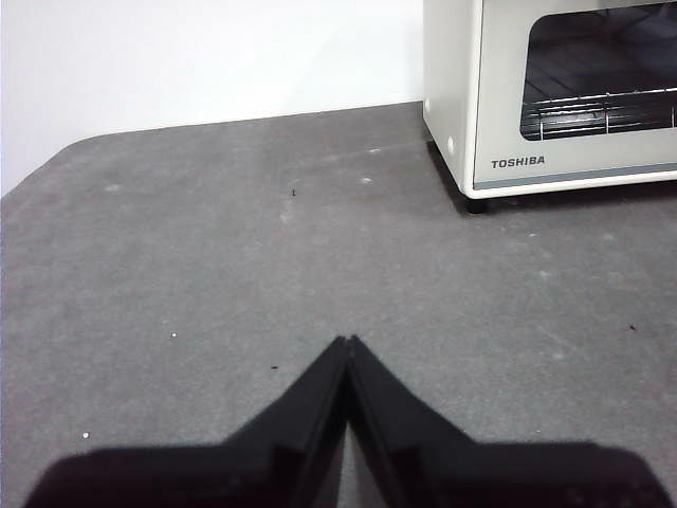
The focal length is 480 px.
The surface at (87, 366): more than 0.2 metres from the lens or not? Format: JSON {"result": true}
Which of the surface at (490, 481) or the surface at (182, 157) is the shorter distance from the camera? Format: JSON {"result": "surface at (490, 481)"}
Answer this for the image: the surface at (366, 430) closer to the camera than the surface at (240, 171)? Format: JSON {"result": true}
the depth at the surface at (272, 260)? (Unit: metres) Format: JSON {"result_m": 0.39}
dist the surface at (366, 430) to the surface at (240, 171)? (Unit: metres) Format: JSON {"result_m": 0.49}
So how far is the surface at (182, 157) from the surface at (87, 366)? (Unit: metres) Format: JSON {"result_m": 0.36}
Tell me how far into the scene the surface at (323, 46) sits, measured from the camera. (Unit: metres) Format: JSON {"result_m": 0.66}
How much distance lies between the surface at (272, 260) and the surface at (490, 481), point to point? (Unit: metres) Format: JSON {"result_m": 0.35}
